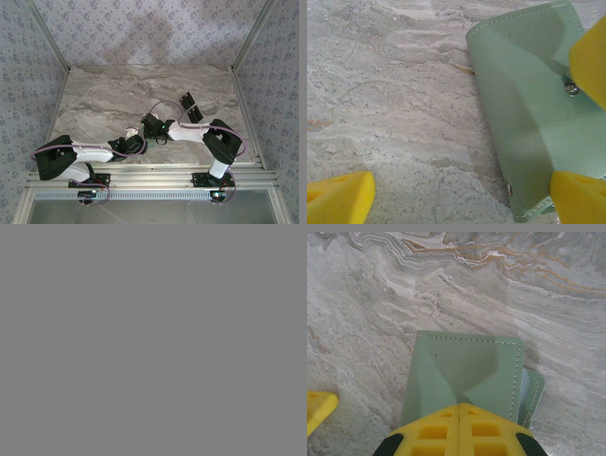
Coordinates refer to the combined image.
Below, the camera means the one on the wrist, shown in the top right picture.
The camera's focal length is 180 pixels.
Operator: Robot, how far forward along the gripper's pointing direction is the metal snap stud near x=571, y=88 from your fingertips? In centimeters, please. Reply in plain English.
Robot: Looking down the gripper's axis, the fingertips are behind the metal snap stud near x=571, y=88 by 2.4 cm.
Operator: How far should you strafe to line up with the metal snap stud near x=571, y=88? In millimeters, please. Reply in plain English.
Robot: The side-to-side move that centers the gripper on the metal snap stud near x=571, y=88 is 58 mm to the right.
